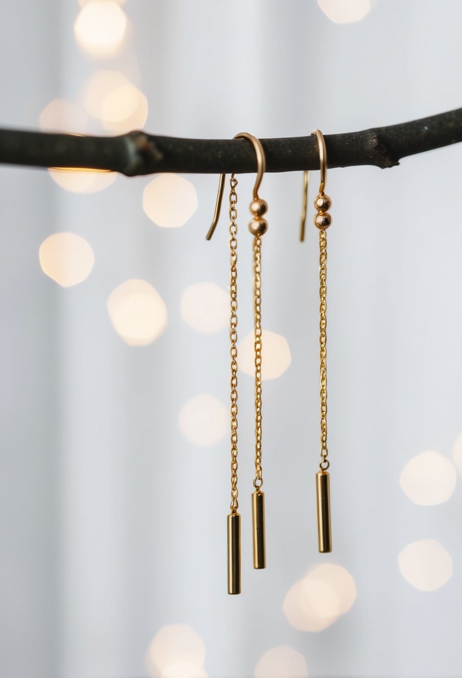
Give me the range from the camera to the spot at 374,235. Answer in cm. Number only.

25.1

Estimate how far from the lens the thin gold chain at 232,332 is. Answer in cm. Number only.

16.8

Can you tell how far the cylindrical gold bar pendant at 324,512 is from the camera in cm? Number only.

17.1

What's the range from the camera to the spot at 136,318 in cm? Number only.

25.4

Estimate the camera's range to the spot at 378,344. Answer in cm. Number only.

25.3

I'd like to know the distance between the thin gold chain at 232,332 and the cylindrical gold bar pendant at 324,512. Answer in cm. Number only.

3.7

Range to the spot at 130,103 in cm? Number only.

24.8

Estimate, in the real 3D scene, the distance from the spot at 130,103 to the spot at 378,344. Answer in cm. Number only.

9.2

